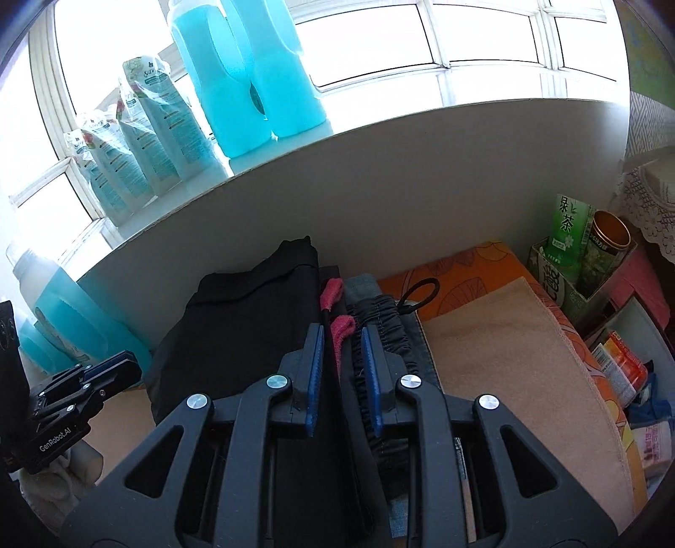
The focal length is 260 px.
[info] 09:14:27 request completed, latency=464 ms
how far is the spot near (333, 291) from pixel (440, 123) in real life
7.1 in
How far apart, point to point, are pixel (492, 342) and pixel (406, 382)?
7.3 in
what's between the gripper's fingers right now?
some dark fabric with a bit of pinkish-red cloth is between the fingers, though it's not clear they're gripping it.
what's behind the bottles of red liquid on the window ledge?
the liquid is blue, not red, and there are windows behind the bottles
Has pixel (214, 393) got more than 4 in of space between it and the camera? True or false?
true
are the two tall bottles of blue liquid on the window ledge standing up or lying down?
standing up
From this vantage point, how far off is the spot near (333, 291)?
8.0 in
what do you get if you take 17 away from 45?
45 minus 17 is 28.
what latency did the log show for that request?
464 ms
